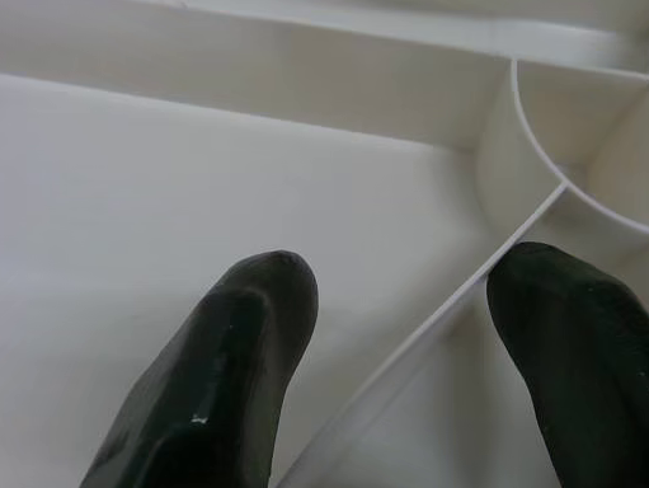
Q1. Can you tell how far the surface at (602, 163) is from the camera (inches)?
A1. roughly 4.6 in

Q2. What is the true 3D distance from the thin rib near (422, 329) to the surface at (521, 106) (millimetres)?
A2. roughly 58 mm

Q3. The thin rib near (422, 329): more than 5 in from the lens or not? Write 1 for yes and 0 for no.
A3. 0

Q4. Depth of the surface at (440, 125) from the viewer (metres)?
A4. roughly 0.131 m

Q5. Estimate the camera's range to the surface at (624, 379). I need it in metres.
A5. roughly 0.059 m

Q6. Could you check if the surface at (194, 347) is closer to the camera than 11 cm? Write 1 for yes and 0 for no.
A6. 1

